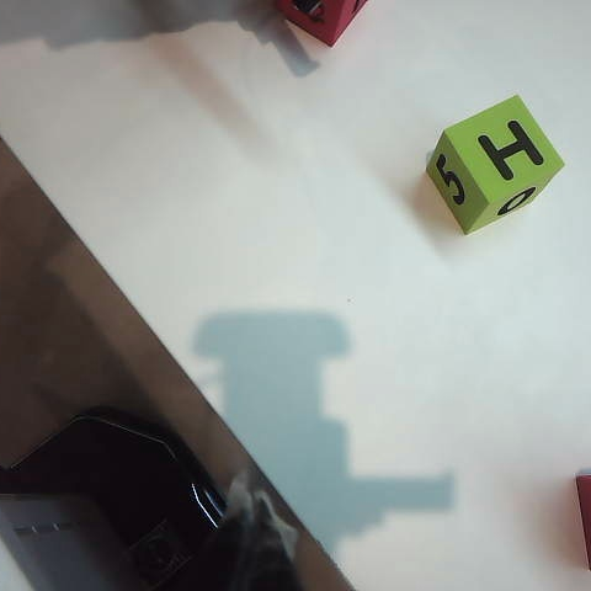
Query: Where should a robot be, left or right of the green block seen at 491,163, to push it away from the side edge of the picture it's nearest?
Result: right
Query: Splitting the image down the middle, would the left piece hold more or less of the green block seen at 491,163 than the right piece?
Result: less
